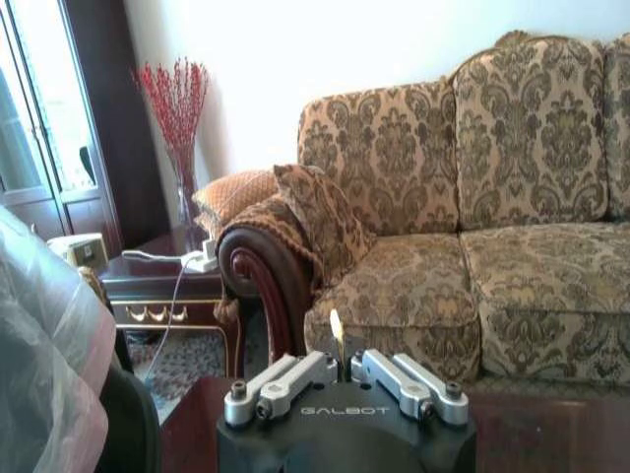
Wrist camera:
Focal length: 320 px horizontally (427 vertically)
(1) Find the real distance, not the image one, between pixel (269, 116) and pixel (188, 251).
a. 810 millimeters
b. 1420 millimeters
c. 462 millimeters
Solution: a
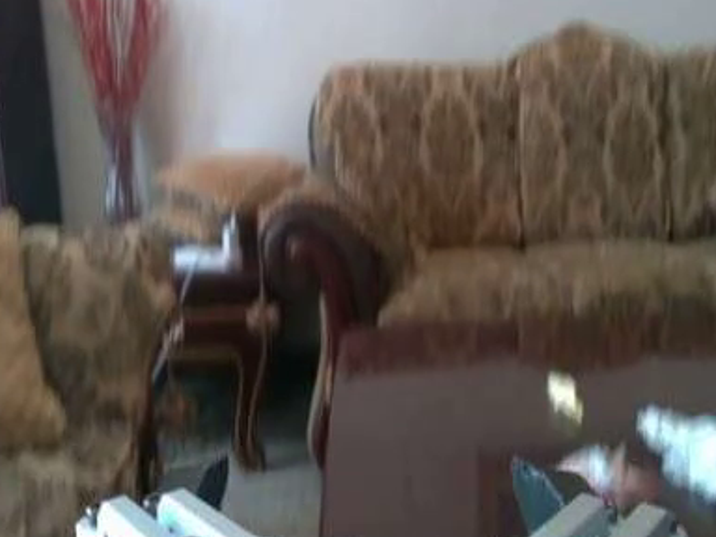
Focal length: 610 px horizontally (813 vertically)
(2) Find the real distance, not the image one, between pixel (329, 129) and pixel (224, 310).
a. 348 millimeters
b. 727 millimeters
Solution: b
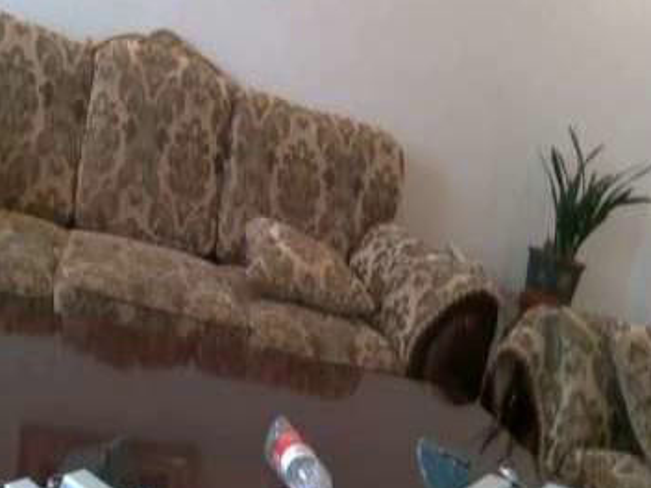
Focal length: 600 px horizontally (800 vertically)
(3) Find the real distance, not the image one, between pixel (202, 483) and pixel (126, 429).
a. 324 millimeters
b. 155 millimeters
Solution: b
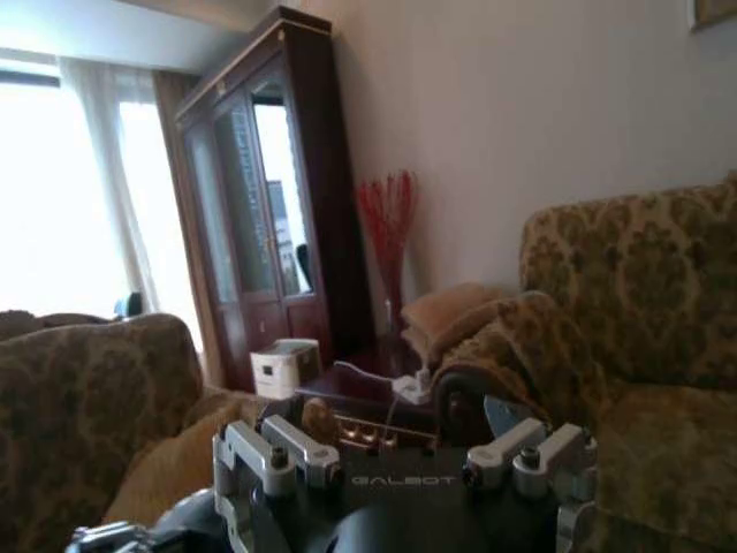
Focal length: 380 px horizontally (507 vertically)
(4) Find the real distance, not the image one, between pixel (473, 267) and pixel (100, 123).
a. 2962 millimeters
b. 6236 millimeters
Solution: a
